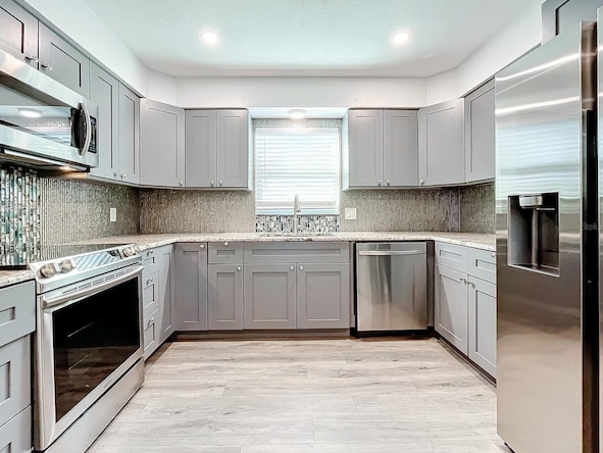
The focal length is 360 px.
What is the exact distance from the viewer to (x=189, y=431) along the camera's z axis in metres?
1.79

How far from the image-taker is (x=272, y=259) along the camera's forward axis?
10.4 feet

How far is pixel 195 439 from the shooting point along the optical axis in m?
1.73

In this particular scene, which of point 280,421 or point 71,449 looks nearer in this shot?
point 71,449

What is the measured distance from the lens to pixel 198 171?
3.46 meters

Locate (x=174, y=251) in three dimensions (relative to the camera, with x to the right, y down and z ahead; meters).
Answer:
(-1.11, 0.22, 3.10)

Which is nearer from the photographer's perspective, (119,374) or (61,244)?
(119,374)

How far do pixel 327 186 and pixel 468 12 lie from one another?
1.97 metres

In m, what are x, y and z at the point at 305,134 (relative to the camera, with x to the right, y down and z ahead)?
(0.04, -1.01, 3.91)

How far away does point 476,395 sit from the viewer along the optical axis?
7.15 feet

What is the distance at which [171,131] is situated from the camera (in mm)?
3378

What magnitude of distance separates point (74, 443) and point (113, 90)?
237 cm

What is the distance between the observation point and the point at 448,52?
3.07 metres

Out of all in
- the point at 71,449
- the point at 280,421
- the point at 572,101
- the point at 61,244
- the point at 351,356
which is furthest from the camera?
the point at 351,356

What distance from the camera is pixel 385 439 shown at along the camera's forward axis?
5.72 feet

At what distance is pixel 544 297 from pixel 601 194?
1.45ft

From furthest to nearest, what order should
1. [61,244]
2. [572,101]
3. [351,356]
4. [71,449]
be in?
[351,356] > [61,244] > [71,449] > [572,101]

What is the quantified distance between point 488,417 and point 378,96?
9.35ft

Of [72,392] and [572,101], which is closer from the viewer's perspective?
[572,101]

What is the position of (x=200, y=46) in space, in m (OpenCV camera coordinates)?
(-0.82, -1.47, 2.89)

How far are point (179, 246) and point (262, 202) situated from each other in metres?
1.10

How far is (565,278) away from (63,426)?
6.66ft

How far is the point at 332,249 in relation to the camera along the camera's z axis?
10.5 feet
